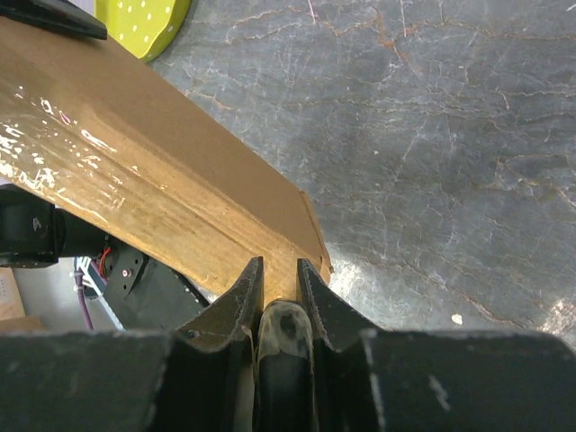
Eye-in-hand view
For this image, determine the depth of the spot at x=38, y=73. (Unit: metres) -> ~0.121 m.
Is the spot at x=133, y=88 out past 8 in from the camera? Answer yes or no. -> No.
